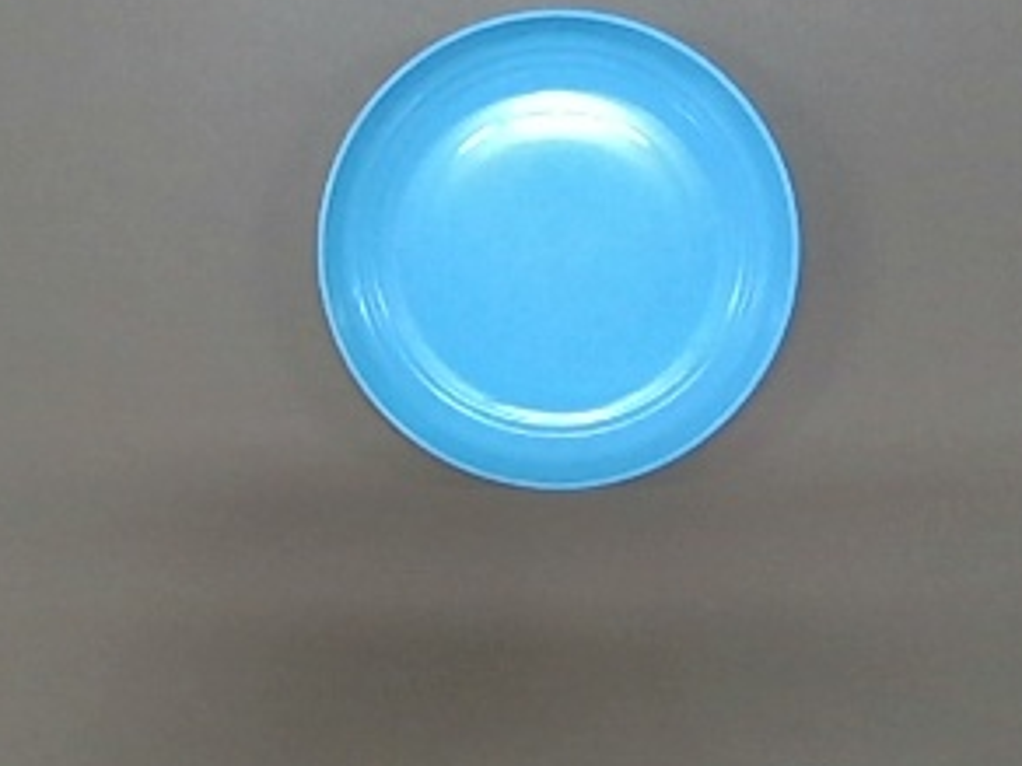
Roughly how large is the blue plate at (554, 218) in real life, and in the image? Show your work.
Physical span ≈ 19.6 cm
Edge pixels: (390, 417), (726, 81)
Span in pixels = √((726 - 390)² + (417 - 81)²) = 475 px
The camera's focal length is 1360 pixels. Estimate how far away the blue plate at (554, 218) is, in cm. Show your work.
Distance from the camera = focal length · physical span / span in pixels = 1360 · 19.6 / 475 = 56.1 cm
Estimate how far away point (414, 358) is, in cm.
57.7
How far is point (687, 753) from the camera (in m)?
0.60
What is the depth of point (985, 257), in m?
0.57
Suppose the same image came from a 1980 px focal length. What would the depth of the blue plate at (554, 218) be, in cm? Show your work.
Distance from the camera = focal length · physical span / span in pixels = 1980 · 19.6 / 475 = 81.7 cm
